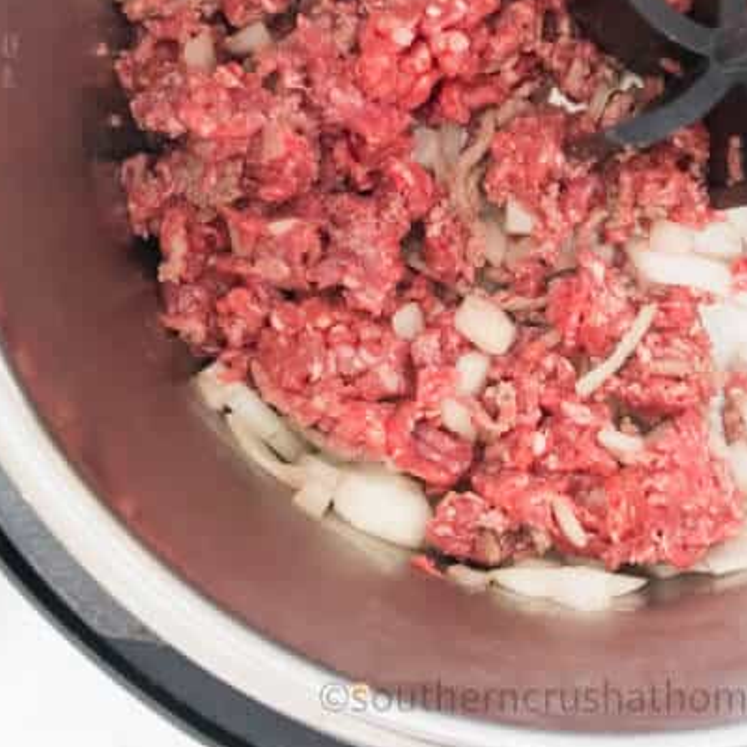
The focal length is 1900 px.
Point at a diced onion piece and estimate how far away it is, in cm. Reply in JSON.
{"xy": [568, 587], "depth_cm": 42.6}
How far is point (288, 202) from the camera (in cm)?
43.8
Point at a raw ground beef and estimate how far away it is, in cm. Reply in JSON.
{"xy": [501, 71], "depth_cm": 45.2}
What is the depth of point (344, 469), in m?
0.43
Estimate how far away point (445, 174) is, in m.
0.45
